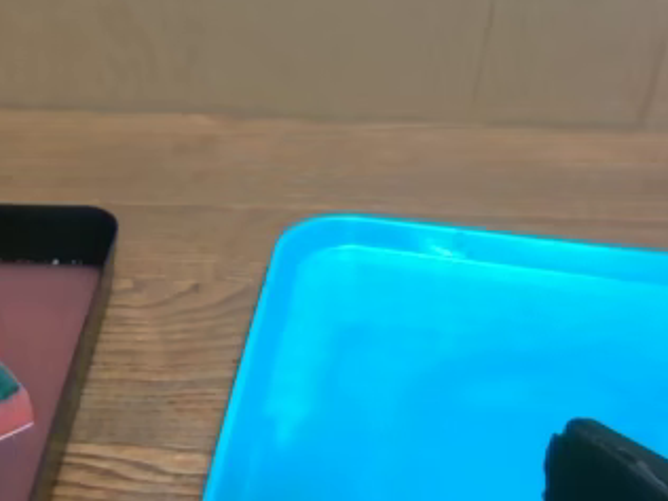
Of the surface at 256,165 and the surface at 9,451, which sits deeper in the scene? Format: JSON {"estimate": "surface at 256,165"}
Say the depth of the surface at 258,485. Give it in inches. Format: JSON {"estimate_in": 11.2}
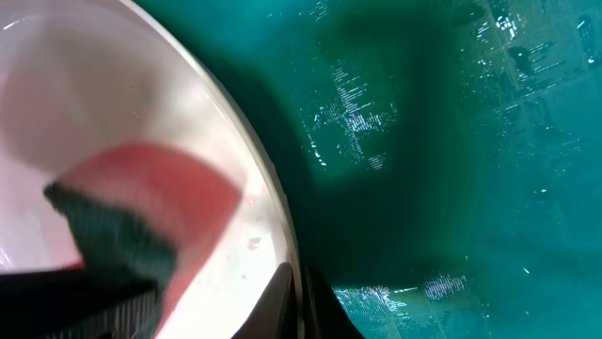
Say the depth of the surface at 465,286. Give it in inches. Format: JSON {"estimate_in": 3.4}
